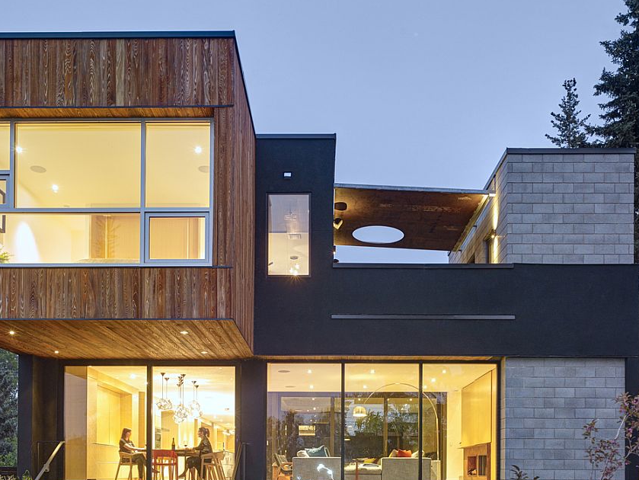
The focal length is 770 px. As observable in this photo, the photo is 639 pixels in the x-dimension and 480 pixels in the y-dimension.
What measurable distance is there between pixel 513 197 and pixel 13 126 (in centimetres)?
703

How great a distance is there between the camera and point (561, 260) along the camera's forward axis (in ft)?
38.1

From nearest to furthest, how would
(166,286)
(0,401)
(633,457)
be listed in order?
1. (166,286)
2. (633,457)
3. (0,401)

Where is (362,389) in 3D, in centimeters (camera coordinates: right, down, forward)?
(67, 232, 1193)

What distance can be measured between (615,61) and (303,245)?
12838 millimetres

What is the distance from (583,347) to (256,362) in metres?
4.90

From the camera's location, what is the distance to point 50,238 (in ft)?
29.5

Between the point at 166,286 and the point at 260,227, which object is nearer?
the point at 166,286

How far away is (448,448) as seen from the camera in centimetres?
1173

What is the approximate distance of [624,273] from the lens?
38.0ft

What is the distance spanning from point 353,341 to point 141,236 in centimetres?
396

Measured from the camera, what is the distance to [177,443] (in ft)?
41.4

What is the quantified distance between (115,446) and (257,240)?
13.9 ft

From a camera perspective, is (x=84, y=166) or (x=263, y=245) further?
(x=263, y=245)

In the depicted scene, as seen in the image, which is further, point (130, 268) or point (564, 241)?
point (564, 241)

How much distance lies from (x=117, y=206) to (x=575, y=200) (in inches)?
264

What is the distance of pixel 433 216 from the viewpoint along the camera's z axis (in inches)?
550

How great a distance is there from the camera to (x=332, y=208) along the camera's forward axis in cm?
1191

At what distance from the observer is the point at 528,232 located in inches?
457

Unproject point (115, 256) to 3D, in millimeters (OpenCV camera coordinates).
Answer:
(-2388, 192, 8945)

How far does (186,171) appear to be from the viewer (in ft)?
30.1

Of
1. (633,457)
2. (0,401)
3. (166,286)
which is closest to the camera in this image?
(166,286)

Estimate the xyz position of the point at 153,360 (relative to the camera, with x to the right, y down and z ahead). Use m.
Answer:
(-2.71, 1.95, 12.44)
